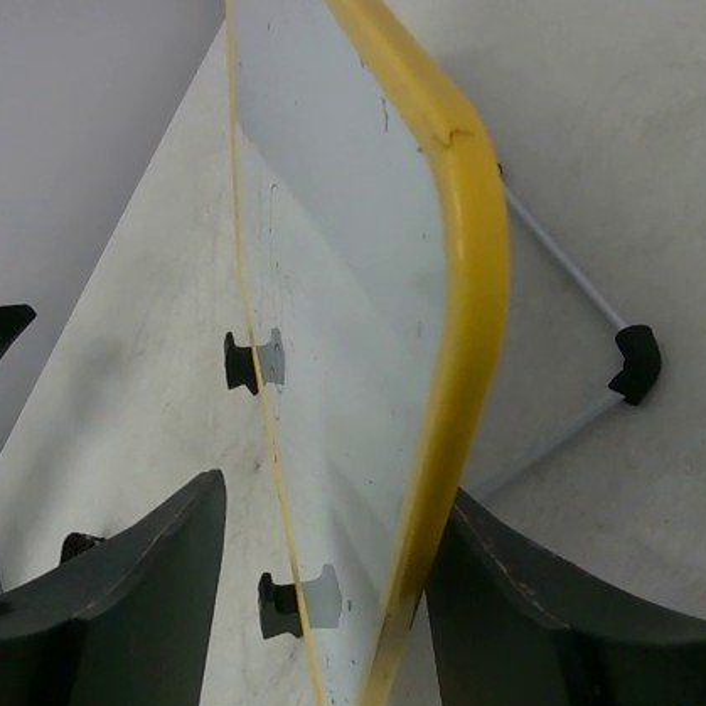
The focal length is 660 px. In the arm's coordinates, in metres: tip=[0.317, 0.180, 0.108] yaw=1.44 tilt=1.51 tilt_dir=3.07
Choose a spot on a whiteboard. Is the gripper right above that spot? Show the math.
Whiteboard: pixel (373, 243)
Spot straight below the gripper: (543, 590)
Error right in the image ≈ 0.053 m (measured in the arm's xy plane; from this camera angle, the point appears left of the landing spot)
Error up in the image ≈ 0.009 m
Image right, in the arm's axes = (cos(yaw), sin(yaw)) = (cos(1.44), sin(1.44)) = (0.130, 0.991)
Image up, in the arm's axes = (-sin(yaw), cos(yaw)) = (-0.991, 0.130)
Move = error right * image right + error up * image up = 0.053 * (0.130, 0.991) + 0.009 * (-0.991, 0.130) = (-0.002, 0.054) m
New position = tip + move = (0.317, 0.180) + (-0.002, 0.054) = (0.315, 0.234) m
Distance to move = sqrt((-0.002)^2 + 0.054^2) = 0.054 m
Lined up (within 0.02 m)? 0.054 >= 0.02, so no
